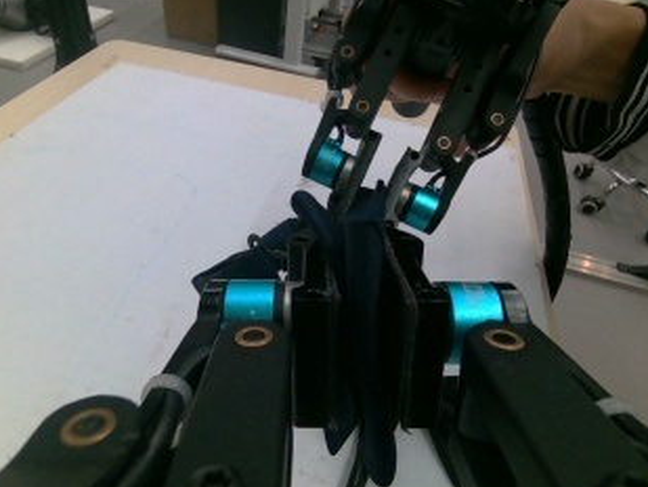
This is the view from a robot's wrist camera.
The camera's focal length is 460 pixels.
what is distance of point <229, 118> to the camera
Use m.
0.502m.
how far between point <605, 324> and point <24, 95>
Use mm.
approx 1474mm
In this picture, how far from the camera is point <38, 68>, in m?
The depth is 1.819m.
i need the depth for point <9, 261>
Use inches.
Point <9, 261> sits about 12.7in away.
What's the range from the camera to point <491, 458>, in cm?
Roughly 7.0cm from the viewpoint.
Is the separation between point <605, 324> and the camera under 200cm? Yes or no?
yes
